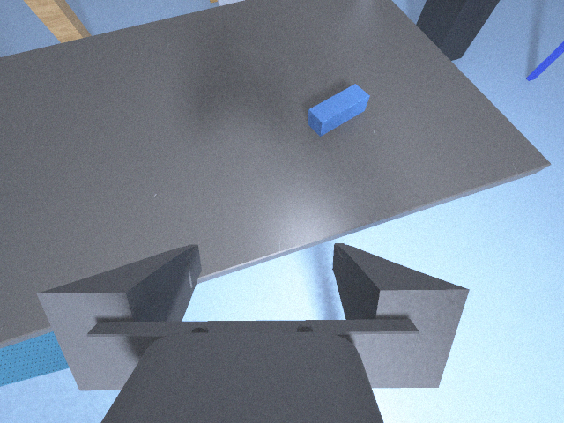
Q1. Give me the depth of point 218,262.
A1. 31.9 centimetres, roughly.

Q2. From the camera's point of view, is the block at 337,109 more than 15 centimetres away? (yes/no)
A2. yes

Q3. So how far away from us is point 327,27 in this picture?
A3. Roughly 52.2 centimetres.

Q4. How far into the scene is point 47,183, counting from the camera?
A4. Estimated at 38.8 centimetres.

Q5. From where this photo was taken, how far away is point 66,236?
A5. Point 66,236 sits about 34.7 centimetres away.

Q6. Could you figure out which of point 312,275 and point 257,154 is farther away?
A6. It's point 312,275.

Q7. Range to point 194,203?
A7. I'd say 35.9 centimetres.

